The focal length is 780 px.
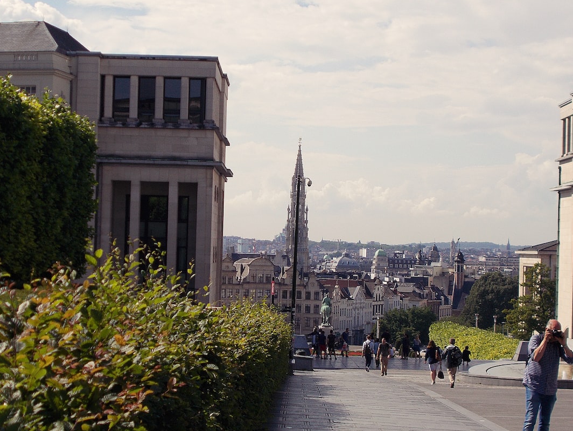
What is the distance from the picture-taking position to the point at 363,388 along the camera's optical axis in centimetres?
2240

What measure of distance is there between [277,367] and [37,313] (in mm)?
11611

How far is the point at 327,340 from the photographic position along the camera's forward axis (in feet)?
159

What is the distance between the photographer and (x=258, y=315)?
15297 mm

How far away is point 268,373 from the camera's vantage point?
493 inches

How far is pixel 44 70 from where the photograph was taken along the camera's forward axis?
45.2 m

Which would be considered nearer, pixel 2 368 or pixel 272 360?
pixel 2 368

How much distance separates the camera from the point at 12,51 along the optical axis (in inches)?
1795

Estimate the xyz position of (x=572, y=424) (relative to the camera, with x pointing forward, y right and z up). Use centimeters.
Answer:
(1417, 523, -382)

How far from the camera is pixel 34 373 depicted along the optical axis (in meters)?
3.52

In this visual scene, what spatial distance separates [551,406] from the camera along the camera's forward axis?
1026 centimetres

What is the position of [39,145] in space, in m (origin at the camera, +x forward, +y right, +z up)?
(29.81, -9.40, 2.67)

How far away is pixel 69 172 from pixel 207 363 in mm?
28636

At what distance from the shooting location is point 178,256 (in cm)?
4757

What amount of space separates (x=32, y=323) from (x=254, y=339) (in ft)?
20.9

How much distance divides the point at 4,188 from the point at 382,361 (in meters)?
15.6

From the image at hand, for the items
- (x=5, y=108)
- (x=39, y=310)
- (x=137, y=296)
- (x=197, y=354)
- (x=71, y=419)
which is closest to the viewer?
(x=71, y=419)

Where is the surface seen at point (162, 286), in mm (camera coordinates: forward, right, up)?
(7389, -1172, -666)

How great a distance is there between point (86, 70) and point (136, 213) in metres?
9.10

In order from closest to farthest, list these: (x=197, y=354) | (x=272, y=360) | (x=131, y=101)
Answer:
(x=197, y=354), (x=272, y=360), (x=131, y=101)

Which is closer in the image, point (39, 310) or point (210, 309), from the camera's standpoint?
point (39, 310)

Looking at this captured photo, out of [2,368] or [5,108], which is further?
[5,108]

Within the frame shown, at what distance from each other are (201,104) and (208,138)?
2.21 meters
